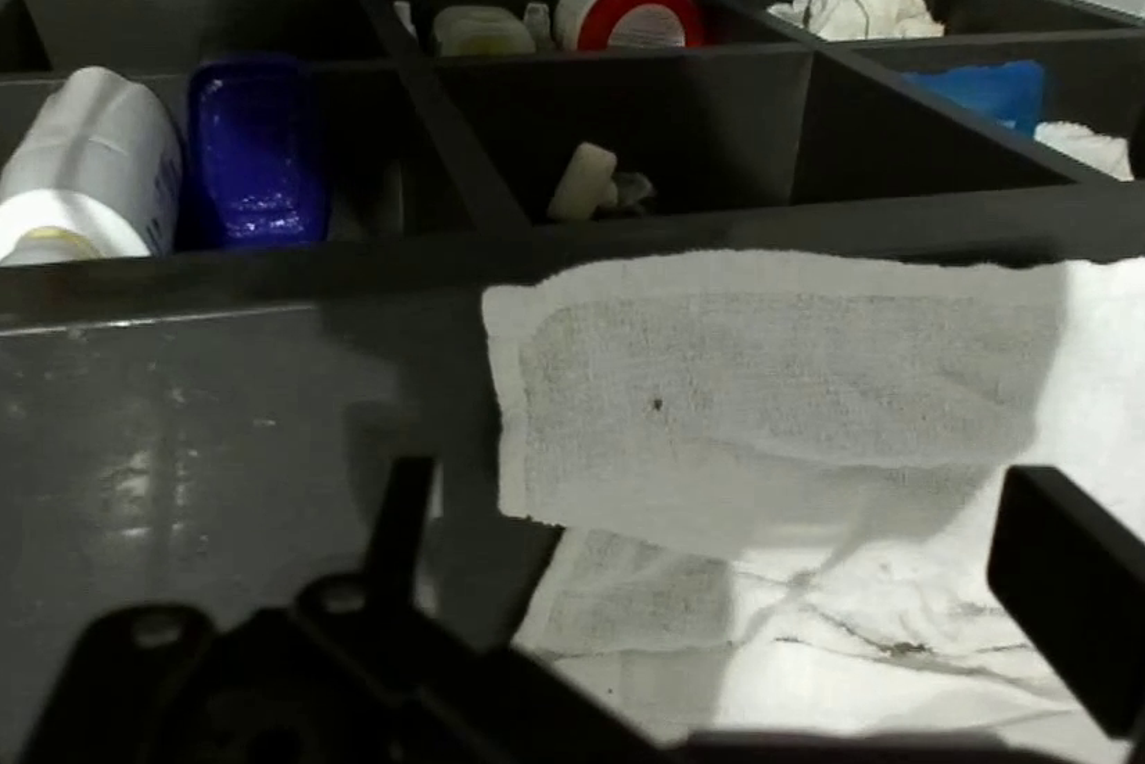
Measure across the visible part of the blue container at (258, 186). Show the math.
Physical size ~ 7.1 cm
Edge pixels: (187, 151), (322, 151)
Size in the image = 322 - 187 = 135 px
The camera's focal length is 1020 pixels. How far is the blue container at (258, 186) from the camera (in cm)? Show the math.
Distance from the camera = focal length * physical size / size in the image = 1020 * 7.1 / 135 = 53.6 cm
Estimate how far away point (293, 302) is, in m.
0.305
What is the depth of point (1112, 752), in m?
0.421
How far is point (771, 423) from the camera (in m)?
0.355
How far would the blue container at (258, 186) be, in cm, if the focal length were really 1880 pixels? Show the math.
Distance from the camera = focal length * physical size / size in the image = 1880 * 7.1 / 135 = 98.9 cm
